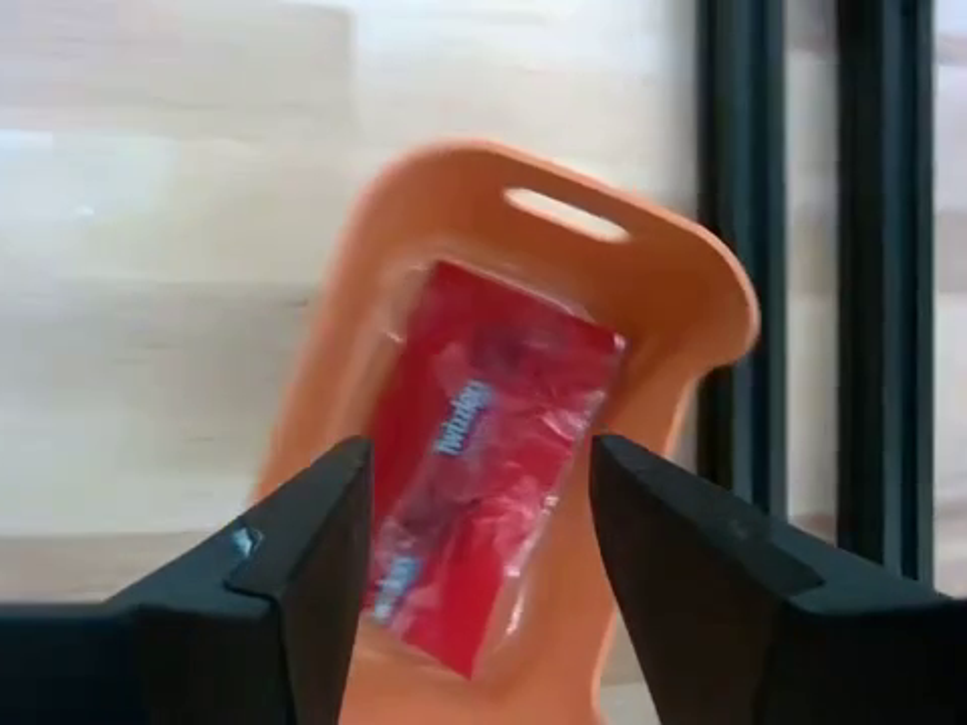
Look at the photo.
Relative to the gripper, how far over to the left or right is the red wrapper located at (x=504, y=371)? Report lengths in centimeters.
It comes to 1cm to the right.
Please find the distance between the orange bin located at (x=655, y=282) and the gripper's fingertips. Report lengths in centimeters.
Roughly 10cm.
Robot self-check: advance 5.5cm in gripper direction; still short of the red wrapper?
Yes
